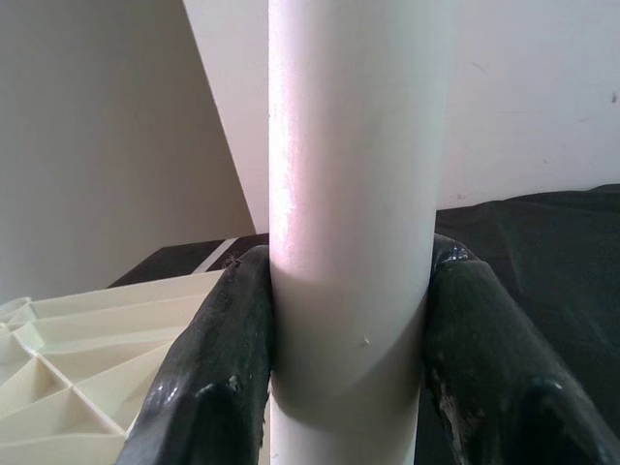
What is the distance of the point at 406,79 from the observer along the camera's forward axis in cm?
6.2

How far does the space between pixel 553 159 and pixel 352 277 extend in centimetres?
49.9

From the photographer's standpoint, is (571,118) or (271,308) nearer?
(271,308)

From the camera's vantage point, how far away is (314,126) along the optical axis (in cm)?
6.5

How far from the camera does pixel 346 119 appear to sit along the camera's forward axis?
0.06m

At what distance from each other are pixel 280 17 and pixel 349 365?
0.06 metres

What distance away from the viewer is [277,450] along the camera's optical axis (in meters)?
0.09

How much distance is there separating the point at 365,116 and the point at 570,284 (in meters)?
0.35

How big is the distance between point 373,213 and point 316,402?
39mm

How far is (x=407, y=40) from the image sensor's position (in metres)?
0.06

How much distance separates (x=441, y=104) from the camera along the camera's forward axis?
0.224 ft

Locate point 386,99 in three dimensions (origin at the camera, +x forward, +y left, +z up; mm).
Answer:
(62, -12, 20)

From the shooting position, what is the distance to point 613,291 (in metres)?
0.31

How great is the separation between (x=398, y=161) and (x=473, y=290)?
26mm

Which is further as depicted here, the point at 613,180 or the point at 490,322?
the point at 613,180

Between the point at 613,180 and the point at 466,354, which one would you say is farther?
the point at 613,180

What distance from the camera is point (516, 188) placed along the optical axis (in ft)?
1.61

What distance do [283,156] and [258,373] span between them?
0.04 m

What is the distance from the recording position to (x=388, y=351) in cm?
7.2

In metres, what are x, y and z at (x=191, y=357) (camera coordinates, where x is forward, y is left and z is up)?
(0.060, 0.018, -0.020)

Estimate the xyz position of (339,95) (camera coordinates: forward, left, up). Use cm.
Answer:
(6.3, -0.5, 2.1)
